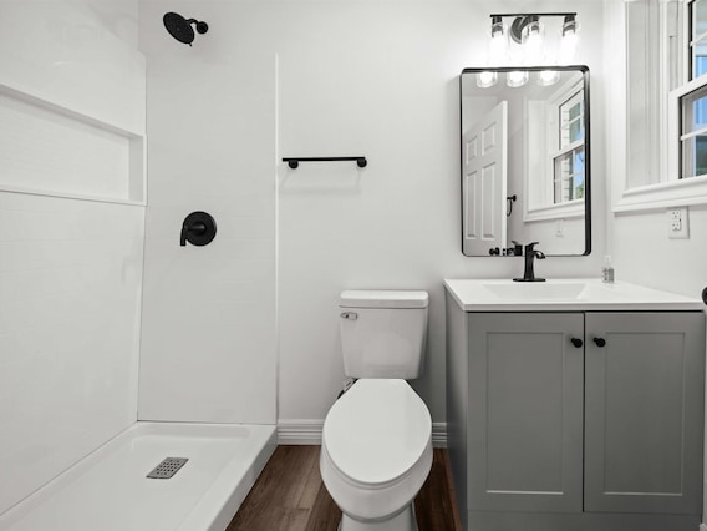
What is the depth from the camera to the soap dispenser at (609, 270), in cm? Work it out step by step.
Edge pixels: (607, 254), (609, 283)
True size parallel to the image plane ≈ 12.5 cm
Apparent size = √((609 − 607)² + (283 − 254)²) = 29 px
Focal length ≈ 430 px
Distance = focal length × true size ÷ apparent size = 430 × 12.5 ÷ 29 = 185.3 cm
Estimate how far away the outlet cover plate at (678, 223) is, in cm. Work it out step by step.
Edge pixels: (678, 207), (678, 239)
True size parallel to the image plane ≈ 11.0 cm
Apparent size = 239 − 207 = 32 px
Distance = focal length × true size ÷ apparent size = 430 × 11.0 ÷ 32 = 147.8 cm
